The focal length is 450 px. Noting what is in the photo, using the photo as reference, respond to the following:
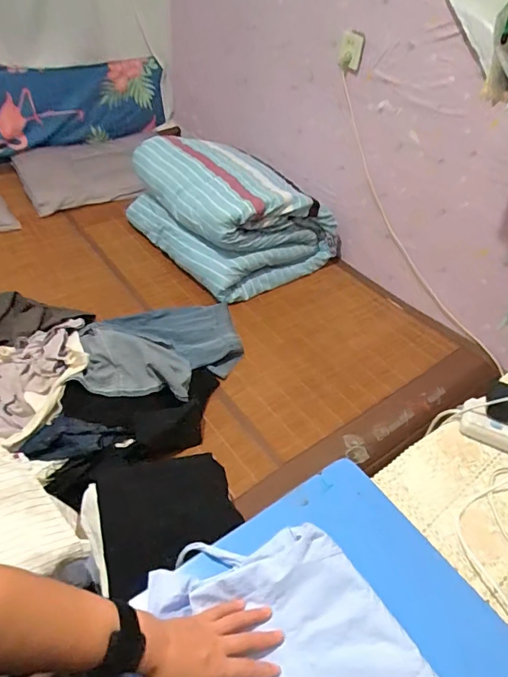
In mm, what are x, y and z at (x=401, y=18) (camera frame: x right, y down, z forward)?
(394, -856, 1209)

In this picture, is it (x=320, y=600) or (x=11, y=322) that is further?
(x=11, y=322)

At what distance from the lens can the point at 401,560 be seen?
24.23 inches

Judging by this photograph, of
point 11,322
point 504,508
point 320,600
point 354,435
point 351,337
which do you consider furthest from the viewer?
point 351,337

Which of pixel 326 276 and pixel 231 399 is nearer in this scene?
pixel 231 399

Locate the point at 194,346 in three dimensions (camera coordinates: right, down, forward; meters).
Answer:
(-0.176, 0.024, 1.331)

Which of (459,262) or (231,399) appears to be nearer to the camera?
(231,399)

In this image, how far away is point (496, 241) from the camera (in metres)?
1.27

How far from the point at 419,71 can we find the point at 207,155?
736 millimetres

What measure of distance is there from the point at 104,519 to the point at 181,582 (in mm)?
401

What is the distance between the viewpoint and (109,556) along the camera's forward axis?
85.0cm

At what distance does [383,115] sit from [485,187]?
1.266 feet

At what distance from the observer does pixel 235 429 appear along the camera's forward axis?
1.16 m

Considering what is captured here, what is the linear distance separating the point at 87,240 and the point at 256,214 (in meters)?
0.71

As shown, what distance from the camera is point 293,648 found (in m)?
0.51

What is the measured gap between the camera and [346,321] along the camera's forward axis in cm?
150.9

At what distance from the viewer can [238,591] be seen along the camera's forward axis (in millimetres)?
545

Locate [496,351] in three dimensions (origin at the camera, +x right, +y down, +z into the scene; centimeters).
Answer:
(74.7, 4.1, 138.8)

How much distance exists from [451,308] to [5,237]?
5.313 ft

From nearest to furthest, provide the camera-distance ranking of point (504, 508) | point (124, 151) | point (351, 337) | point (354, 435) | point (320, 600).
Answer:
1. point (320, 600)
2. point (504, 508)
3. point (354, 435)
4. point (351, 337)
5. point (124, 151)

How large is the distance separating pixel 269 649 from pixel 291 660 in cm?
2.7

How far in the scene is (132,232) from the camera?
1.78m

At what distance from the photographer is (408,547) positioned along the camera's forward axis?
2.057 feet
